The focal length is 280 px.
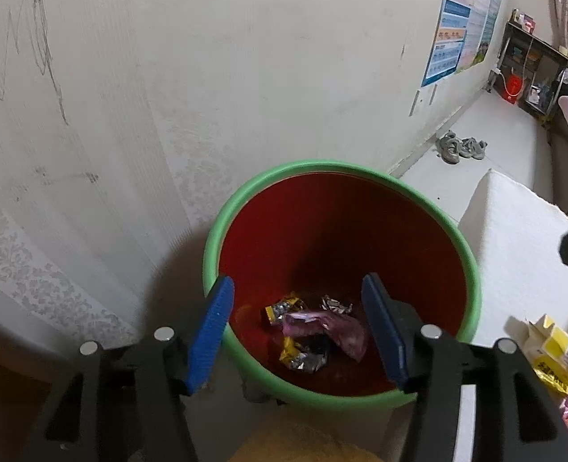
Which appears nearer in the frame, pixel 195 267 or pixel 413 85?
pixel 195 267

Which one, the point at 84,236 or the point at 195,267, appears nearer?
the point at 84,236

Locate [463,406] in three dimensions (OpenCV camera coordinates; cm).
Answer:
(14.9, 15.5, 16.0)

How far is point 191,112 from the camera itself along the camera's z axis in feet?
0.83

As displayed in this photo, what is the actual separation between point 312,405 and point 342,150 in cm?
48.3

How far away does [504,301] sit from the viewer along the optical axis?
8.43 inches

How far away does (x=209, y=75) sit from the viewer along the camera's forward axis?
23.7 cm

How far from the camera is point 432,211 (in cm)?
25.4

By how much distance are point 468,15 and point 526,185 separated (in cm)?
91.3

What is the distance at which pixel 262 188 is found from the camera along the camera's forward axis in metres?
0.26

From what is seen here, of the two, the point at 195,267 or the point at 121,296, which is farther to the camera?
the point at 195,267

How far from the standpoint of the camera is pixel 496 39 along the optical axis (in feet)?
3.71

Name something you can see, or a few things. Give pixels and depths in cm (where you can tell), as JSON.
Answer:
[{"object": "yellow carton", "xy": [560, 354]}, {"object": "yellow snack wrapper", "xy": [281, 309], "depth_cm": 39.2}, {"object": "pink bag", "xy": [337, 329], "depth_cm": 35.9}]

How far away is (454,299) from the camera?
214mm

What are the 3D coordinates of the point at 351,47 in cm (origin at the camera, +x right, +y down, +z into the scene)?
(10.1, -28.2, 34.7)

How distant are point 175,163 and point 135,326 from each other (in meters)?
0.30

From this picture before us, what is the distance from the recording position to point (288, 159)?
428 mm

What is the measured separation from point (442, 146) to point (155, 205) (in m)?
1.23
